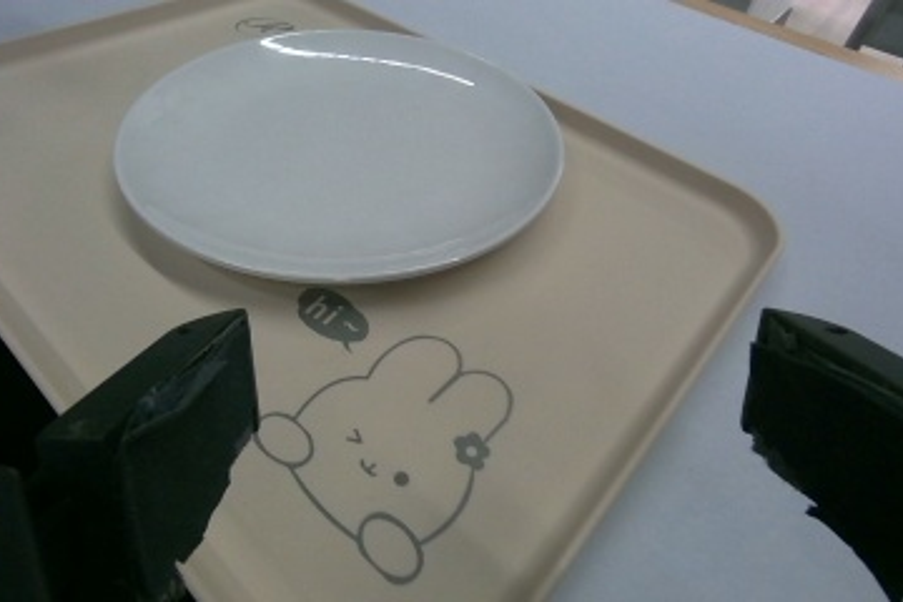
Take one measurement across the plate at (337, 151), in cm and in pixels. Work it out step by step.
True span ~ 19.9 cm
Edge pixels: (114, 156), (563, 156)
Apparent span = 563 - 114 = 449 px
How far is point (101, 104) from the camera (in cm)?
28.5
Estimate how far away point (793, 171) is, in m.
0.301
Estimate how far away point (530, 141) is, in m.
0.274
